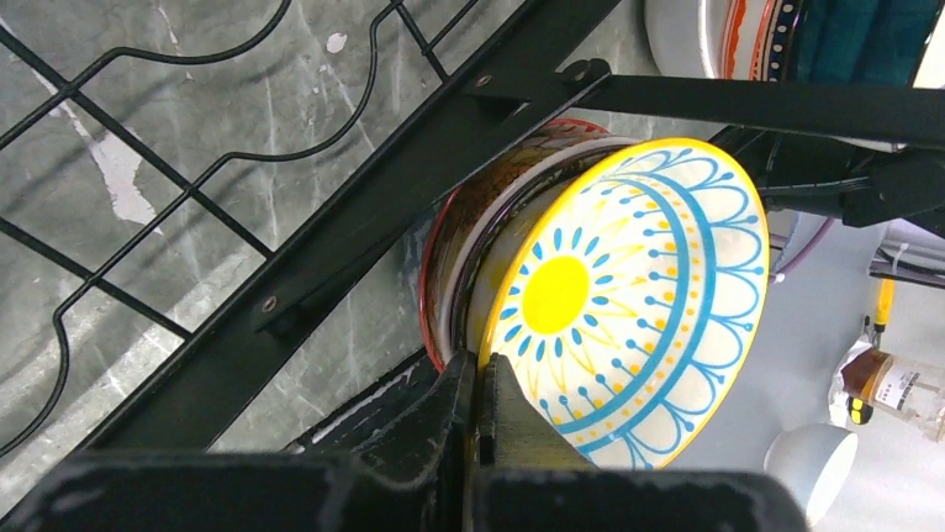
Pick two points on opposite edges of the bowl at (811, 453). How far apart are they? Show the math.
Real size ≈ 9.6 cm
Edge pixels: (776, 438), (842, 485)
Size in the image = √((842 - 776)² + (485 - 438)²) = 81 px
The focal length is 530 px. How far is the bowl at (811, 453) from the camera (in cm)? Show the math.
Depth = focal length × real size / size in the image = 530 × 9.6 / 81 = 62.8 cm
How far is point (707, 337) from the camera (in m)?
0.20
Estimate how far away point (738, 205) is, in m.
0.18
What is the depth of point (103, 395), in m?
0.18
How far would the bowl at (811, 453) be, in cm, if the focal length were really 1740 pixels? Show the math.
Depth = focal length × real size / size in the image = 1740 × 9.6 / 81 = 206.2 cm
